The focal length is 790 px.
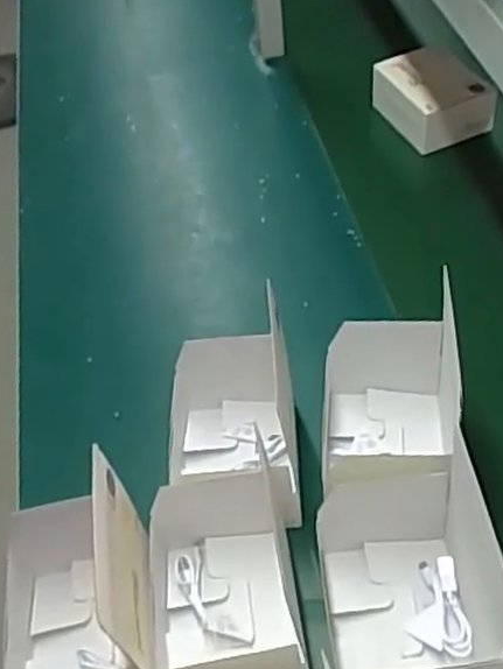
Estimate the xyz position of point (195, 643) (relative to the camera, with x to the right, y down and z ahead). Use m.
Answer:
(-0.048, 0.265, 0.691)

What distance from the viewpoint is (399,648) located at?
2.165ft

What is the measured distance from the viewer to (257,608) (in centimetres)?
69.7

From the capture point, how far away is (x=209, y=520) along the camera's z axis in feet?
2.390

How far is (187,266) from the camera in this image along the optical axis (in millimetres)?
1003

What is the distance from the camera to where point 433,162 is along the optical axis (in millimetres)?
1152

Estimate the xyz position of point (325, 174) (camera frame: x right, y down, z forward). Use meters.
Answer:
(0.099, -0.217, 1.053)

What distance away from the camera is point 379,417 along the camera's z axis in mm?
805

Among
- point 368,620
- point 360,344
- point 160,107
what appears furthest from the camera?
point 160,107

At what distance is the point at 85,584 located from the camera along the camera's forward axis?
73.7 centimetres

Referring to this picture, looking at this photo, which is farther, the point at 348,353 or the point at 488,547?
the point at 348,353

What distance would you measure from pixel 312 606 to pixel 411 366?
25.6cm

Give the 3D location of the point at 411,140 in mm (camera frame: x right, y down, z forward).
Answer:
(226, -275, 1100)

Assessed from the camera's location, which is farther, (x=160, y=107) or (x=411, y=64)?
(x=160, y=107)

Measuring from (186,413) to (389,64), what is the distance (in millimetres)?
584

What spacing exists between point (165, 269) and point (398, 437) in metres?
0.401

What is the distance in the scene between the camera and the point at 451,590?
2.246 feet

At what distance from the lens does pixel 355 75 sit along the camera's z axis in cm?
111.6

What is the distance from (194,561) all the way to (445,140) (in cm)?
68.2

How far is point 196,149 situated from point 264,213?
0.624 ft

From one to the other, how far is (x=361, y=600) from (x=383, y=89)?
2.348 ft

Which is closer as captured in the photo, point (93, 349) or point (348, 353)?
point (348, 353)

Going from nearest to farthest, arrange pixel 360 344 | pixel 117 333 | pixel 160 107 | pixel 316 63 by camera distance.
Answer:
pixel 360 344, pixel 117 333, pixel 316 63, pixel 160 107
